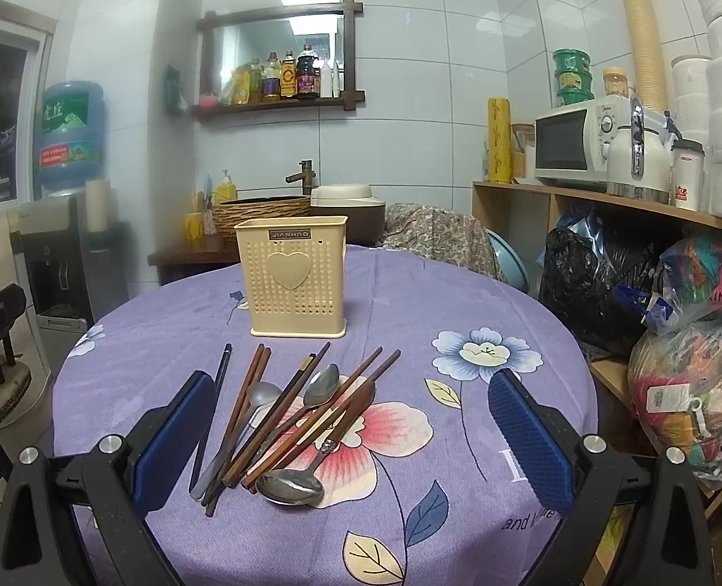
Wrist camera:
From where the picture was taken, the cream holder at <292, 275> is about 0.421 m away.
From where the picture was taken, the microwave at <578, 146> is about 0.774 m away.
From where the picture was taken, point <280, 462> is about 0.243 m away.
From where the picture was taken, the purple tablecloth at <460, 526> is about 0.181 m away.
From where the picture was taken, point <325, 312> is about 0.442 m away.
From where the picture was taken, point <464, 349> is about 0.413 m away.
